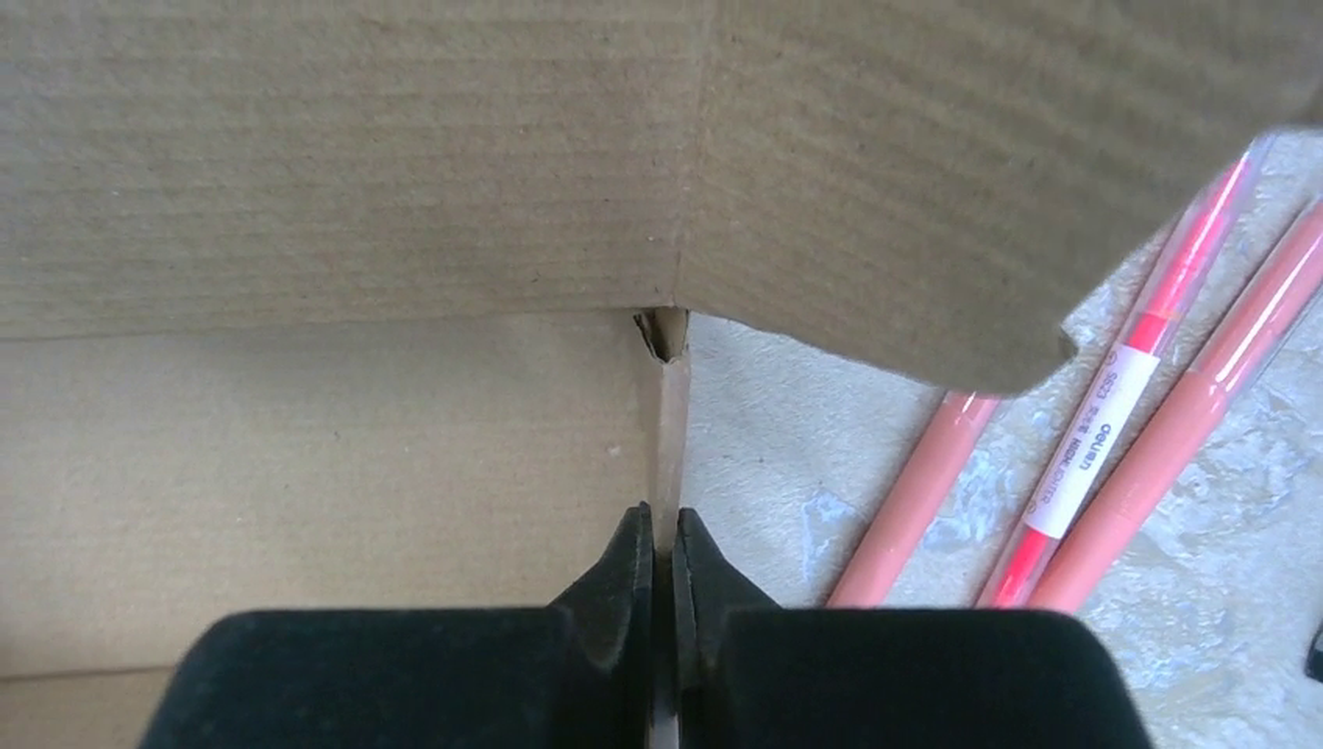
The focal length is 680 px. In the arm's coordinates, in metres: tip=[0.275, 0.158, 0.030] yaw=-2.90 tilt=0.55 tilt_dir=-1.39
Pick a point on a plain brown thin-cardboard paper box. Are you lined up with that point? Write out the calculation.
Plain brown thin-cardboard paper box: at (361, 203)
Going straight down, the gripper lands at: (663, 472)
Gap right in the image ≈ -0.034 m
Gap up in the image ≈ 0.063 m
Image right, in the arm's axes = (cos(yaw), sin(yaw)) = (cos(-2.90), sin(-2.90)) = (-0.971, -0.239)
Image up, in the arm's axes = (-sin(yaw), cos(yaw)) = (0.239, -0.971)
Move = gap right × image right + gap up × image up = -0.034 × (-0.971, -0.239) + 0.063 × (0.239, -0.971) = (0.048, -0.053) m
Goal = tip + move = (0.275, 0.158) + (0.048, -0.053) = (0.323, 0.105) m
Length of the move = √(0.048² + (-0.053)²) = 0.072 m
Lined up (within 0.02 m)? 0.072 ≥ 0.02, so no
